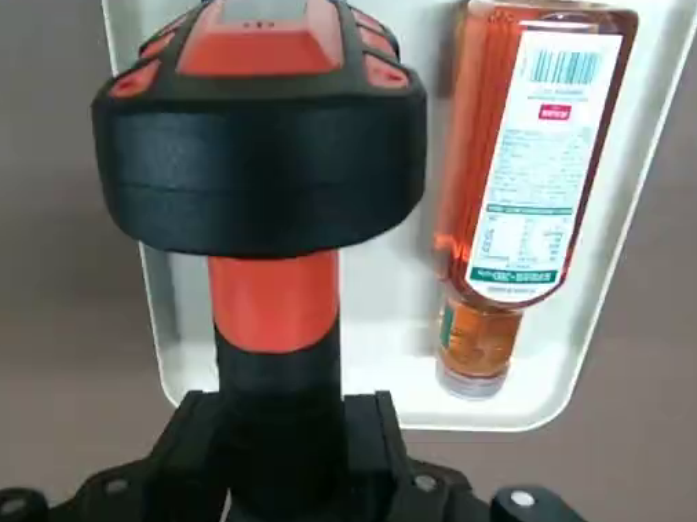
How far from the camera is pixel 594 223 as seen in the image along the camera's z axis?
30.0 centimetres

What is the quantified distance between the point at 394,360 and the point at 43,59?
260mm

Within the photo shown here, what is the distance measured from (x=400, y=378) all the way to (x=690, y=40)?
0.24m

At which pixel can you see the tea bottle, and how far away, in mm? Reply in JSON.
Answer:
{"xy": [532, 161], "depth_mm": 219}

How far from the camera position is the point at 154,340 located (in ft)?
1.07

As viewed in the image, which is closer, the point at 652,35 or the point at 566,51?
the point at 566,51

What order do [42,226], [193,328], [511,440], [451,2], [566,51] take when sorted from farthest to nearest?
[511,440] > [193,328] > [42,226] > [451,2] > [566,51]

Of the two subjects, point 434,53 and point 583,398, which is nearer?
point 434,53

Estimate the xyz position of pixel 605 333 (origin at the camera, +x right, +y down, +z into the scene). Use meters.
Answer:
(0.161, 0.046, 0.342)

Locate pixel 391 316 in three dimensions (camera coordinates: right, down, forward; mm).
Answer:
(26, 34, 329)

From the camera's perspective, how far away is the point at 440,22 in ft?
0.81

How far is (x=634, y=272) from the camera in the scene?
319 mm

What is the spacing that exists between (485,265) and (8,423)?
1.149 feet

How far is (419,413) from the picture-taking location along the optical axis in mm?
371

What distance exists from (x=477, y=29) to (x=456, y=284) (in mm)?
112

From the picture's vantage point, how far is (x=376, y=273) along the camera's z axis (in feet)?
1.03

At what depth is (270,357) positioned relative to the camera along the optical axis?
101 millimetres

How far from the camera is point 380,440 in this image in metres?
0.12

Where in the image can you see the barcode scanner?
(269, 123)
